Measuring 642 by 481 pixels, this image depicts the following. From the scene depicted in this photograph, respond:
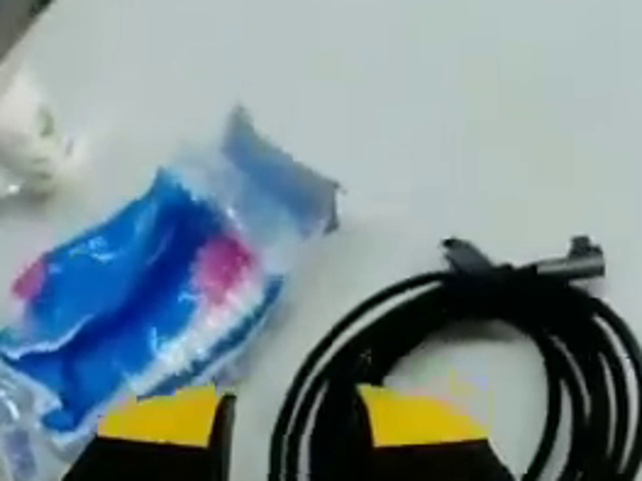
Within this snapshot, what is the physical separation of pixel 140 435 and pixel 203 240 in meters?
0.144

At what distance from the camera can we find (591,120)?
192mm

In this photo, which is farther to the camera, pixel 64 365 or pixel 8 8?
pixel 8 8

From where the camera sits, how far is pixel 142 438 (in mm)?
77

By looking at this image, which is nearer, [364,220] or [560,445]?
[560,445]

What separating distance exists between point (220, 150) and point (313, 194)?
3.14 inches

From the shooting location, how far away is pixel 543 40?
0.736 feet

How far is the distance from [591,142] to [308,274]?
0.129 metres

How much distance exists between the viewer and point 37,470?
0.195 metres

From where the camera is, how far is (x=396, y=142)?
23.3 cm

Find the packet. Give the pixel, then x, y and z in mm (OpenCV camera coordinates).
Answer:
[142, 306], at (-75, 30, 212)

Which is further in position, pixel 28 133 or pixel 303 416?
pixel 28 133

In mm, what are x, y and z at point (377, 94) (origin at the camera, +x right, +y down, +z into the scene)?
(29, -74, 255)

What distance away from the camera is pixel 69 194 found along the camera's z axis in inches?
13.02

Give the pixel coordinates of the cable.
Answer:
(472, 382)

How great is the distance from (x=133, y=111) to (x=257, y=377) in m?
0.244

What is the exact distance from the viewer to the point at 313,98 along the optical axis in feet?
0.900

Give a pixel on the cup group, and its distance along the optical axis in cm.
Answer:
(15, 135), 28.9 cm

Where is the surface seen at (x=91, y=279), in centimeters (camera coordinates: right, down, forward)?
(-10.5, 2.1, 22.2)

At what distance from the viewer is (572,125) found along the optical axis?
0.641ft
